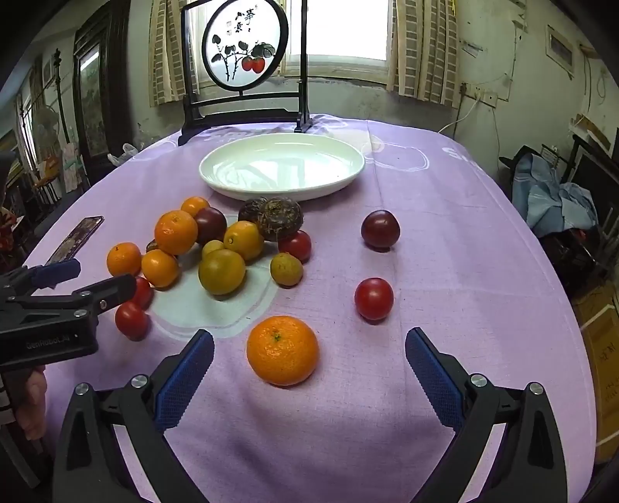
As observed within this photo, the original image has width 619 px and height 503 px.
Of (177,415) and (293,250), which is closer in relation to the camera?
(177,415)

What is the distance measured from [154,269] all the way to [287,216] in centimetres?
13.2

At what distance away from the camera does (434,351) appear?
85mm

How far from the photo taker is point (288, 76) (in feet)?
3.00

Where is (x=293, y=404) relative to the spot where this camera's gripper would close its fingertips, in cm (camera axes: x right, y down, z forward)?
(-1.2, 5.5, 0.6)

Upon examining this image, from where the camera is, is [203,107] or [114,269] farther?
[203,107]

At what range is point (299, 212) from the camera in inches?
8.16

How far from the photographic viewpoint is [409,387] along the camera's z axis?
0.459 feet

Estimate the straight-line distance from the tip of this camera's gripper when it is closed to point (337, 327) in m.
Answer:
0.05

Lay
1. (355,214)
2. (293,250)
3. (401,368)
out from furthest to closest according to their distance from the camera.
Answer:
(355,214)
(293,250)
(401,368)

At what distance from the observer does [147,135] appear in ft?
3.89

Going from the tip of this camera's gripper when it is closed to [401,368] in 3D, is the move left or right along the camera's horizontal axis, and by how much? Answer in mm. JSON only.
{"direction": "right", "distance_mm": 64}

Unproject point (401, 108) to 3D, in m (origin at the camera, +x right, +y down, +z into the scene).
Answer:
(0.446, -0.766, 0.931)

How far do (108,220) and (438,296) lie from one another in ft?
1.56

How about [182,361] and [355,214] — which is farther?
[355,214]

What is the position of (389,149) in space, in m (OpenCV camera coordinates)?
(0.166, -0.240, 0.442)

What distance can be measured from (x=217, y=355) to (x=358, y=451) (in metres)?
0.12

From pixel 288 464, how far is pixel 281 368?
6.4 centimetres

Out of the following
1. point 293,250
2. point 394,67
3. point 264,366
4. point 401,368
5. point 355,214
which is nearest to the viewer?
point 264,366

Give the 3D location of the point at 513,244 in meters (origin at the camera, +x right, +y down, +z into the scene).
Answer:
(0.286, -0.027, 0.245)

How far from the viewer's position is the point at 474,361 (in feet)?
0.48

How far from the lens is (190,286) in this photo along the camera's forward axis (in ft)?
0.66

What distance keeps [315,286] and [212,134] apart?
1.995ft

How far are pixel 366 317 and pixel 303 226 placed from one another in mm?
131

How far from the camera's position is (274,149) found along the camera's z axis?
0.42m

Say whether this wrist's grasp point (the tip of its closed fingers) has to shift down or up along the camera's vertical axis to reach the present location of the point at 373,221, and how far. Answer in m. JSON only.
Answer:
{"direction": "up", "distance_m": 0.079}

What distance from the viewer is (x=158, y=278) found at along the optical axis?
18.6 cm
